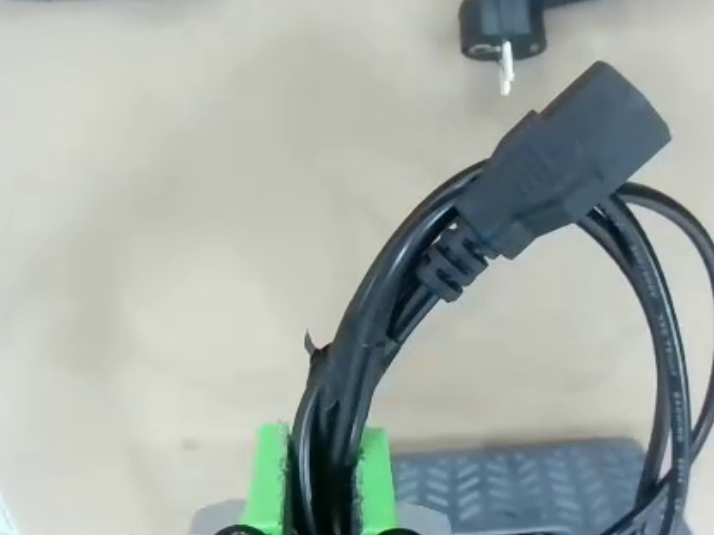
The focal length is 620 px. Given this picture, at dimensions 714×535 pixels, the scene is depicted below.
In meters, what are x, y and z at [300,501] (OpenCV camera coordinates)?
(-0.013, 0.052, 0.132)

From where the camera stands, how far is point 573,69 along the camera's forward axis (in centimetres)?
27.0

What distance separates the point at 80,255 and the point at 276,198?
12.3cm

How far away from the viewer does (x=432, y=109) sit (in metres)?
0.28

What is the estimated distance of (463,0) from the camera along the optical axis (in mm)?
253

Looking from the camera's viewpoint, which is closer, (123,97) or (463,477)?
(123,97)

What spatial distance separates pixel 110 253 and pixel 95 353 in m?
0.07

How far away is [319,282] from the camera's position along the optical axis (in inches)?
12.66

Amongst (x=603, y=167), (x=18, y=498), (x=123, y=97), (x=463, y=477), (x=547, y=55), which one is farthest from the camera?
(x=18, y=498)

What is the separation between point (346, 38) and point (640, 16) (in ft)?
0.46

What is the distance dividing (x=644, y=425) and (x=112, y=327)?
1.037 feet

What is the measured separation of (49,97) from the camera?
304mm

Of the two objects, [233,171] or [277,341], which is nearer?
[233,171]

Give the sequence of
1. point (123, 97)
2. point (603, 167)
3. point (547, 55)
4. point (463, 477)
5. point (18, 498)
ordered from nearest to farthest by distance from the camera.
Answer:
1. point (603, 167)
2. point (547, 55)
3. point (123, 97)
4. point (463, 477)
5. point (18, 498)

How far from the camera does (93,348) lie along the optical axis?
353 millimetres

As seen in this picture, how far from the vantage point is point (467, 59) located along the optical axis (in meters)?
0.28

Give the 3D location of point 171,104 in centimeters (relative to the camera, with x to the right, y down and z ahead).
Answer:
(-9.4, -8.2, 29.9)

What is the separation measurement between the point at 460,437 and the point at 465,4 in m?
0.23

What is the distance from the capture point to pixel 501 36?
24.2cm

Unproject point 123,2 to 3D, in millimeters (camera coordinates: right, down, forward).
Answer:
(-120, -135, 283)

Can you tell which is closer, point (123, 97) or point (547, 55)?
point (547, 55)

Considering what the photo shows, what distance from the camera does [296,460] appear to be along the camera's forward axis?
13.3cm

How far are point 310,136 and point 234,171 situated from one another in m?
0.04
